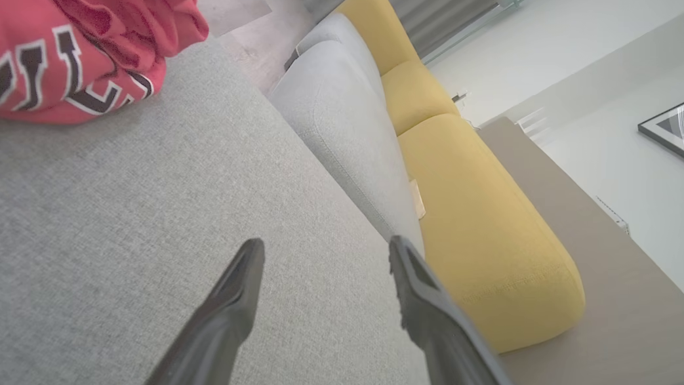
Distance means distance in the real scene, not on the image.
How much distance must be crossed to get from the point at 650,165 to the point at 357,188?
4.977ft

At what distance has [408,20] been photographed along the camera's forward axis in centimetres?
346.7

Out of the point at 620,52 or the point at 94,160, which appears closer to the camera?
the point at 94,160

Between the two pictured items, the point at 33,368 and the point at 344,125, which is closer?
the point at 33,368

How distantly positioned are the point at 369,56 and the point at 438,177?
1480 mm

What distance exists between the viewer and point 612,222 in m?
1.094

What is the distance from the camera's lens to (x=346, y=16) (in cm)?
266.9

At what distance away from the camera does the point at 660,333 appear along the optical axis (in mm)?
794

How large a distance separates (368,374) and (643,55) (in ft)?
7.658

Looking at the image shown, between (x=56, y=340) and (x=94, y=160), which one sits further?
(x=94, y=160)

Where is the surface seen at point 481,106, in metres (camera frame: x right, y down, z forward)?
(0.887, -0.544, 2.130)

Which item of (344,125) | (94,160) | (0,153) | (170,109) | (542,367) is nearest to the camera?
(0,153)

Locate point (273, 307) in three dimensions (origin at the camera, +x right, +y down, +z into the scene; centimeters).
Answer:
(-4.9, 8.2, 22.2)

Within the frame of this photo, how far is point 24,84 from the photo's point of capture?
0.367 ft

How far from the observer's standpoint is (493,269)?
2.770 feet

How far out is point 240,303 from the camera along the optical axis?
0.249 feet

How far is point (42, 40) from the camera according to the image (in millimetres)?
113

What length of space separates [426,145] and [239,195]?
139.1 centimetres

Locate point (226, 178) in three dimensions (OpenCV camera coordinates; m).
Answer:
(-0.090, -0.011, 0.248)

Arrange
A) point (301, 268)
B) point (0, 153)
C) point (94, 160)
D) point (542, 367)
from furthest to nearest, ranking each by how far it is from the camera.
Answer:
point (542, 367)
point (301, 268)
point (94, 160)
point (0, 153)

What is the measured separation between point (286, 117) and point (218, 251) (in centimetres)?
54.8

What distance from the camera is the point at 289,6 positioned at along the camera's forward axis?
2.706 m

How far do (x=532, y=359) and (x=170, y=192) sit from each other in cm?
108.8
